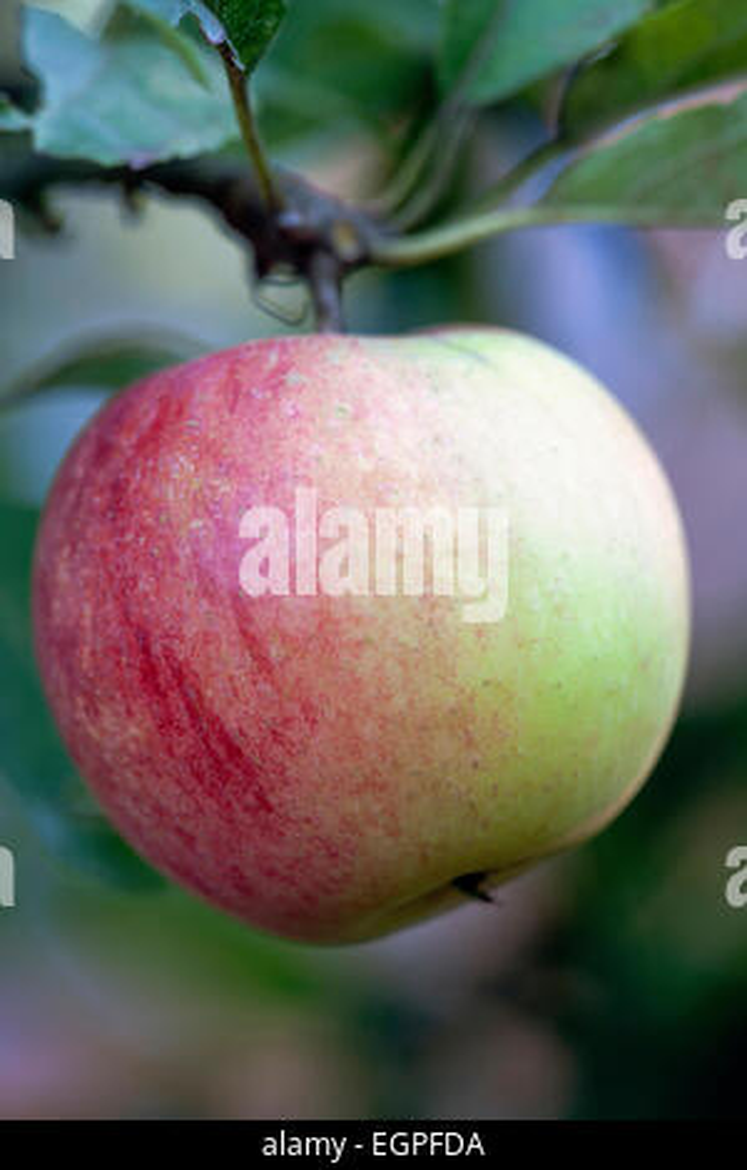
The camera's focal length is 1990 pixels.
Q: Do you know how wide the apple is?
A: 8 centimetres
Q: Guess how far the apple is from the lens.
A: 22 centimetres
